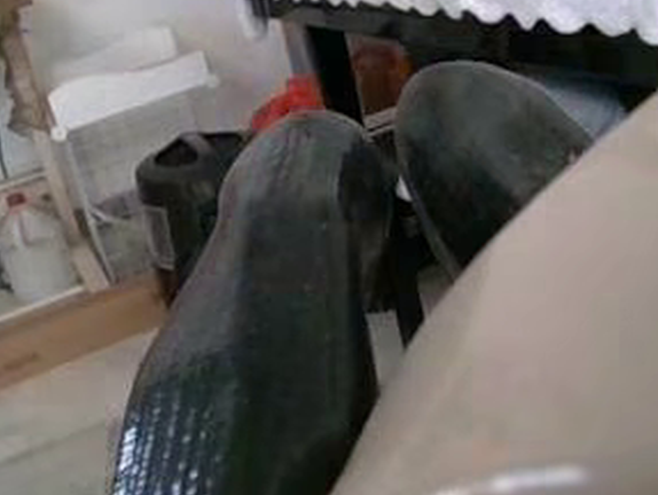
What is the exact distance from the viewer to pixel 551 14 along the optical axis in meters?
0.92

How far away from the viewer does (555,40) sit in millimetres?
968

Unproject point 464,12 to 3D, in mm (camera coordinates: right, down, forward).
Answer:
(155, -269, 1046)

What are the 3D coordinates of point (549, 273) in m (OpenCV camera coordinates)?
(0.020, 0.002, 0.087)

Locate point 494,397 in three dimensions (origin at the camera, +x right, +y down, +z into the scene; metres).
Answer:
(0.014, 0.013, 0.081)

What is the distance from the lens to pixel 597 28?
889 mm

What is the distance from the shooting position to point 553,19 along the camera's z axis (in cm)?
92.1

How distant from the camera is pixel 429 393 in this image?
8.7cm

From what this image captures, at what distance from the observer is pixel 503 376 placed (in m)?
0.08

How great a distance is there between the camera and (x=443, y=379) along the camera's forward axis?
0.09 metres

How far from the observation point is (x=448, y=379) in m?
0.09

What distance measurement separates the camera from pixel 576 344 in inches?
3.11
